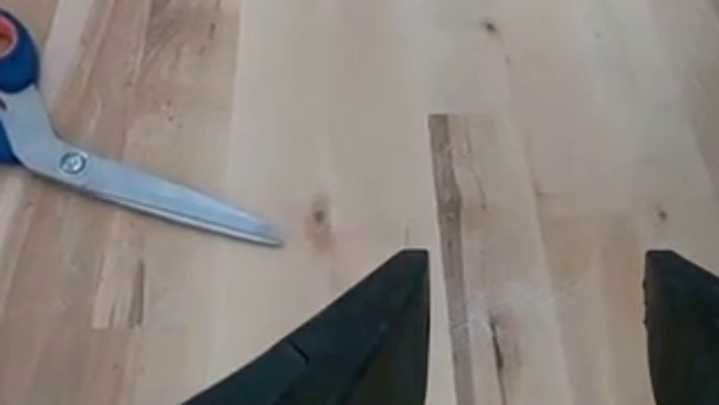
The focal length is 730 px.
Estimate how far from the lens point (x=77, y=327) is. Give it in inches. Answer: Around 11.3 inches
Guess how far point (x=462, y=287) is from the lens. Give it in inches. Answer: Around 11.6 inches
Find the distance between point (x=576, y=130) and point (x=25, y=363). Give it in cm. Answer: Around 24.5 centimetres
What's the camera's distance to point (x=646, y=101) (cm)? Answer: Around 34.7 centimetres
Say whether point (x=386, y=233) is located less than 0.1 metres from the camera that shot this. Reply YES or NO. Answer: NO
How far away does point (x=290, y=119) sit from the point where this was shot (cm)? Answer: Around 33.9 centimetres
